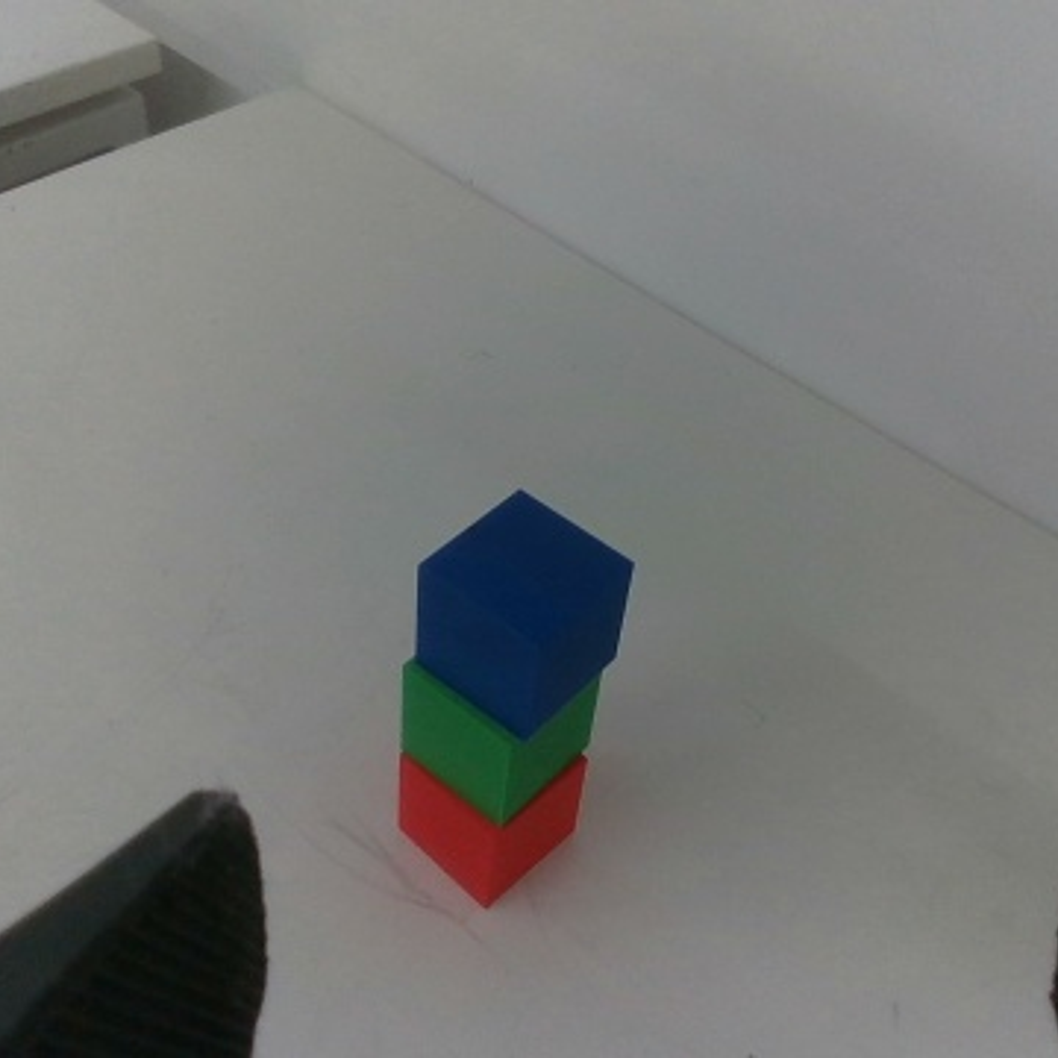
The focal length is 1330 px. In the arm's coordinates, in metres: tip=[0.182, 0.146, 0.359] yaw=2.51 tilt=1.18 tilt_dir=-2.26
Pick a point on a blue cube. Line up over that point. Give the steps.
Blue cube: pixel (524, 583)
Going straight down, the gripper lands: below the picture
Offset right in the picture ≈ -0.005 m
Offset up in the picture ≈ 0.225 m
Picture right, in the arm's axes = (cos(yaw), sin(yaw)) = (cos(2.51), sin(2.51)) = (-0.807, 0.590)
Picture up, in the arm's axes = (-sin(yaw), cos(yaw)) = (-0.590, -0.807)
Move = offset right · picture right + offset up · picture up = -0.005 · (-0.807, 0.590) + 0.225 · (-0.590, -0.807) = (-0.129, -0.185) m
Target = tip + move = (0.182, 0.146) + (-0.129, -0.185) = (0.053, -0.039) m
Length of the move = √((-0.129)² + (-0.185)²) = 0.226 m
Lined up before moving (within 0.02 m)? 0.226 ≥ 0.02, so no
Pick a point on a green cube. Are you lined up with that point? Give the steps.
Green cube: pixel (492, 765)
Going straight down, the gripper lands: below the picture
Offset right in the picture ≈ -0.008 m
Offset up in the picture ≈ 0.209 m
Picture right, in the arm's axes = (cos(yaw), sin(yaw)) = (cos(2.51), sin(2.51)) = (-0.807, 0.590)
Picture up, in the arm's axes = (-sin(yaw), cos(yaw)) = (-0.590, -0.807)
Move = offset right · picture right + offset up · picture up = -0.008 · (-0.807, 0.590) + 0.209 · (-0.590, -0.807) = (-0.117, -0.173) m
Target = tip + move = (0.182, 0.146) + (-0.117, -0.173) = (0.065, -0.027) m
Length of the move = √((-0.117)² + (-0.173)²) = 0.209 m
Lined up (within 0.02 m)? 0.209 ≥ 0.02, so no
